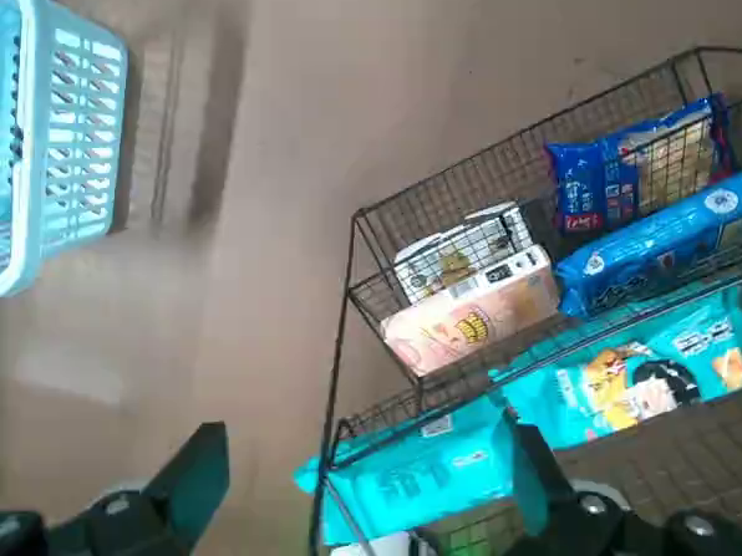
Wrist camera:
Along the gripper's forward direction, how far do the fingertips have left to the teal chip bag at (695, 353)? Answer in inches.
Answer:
2.5
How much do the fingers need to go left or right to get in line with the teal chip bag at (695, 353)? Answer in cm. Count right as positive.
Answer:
14.3
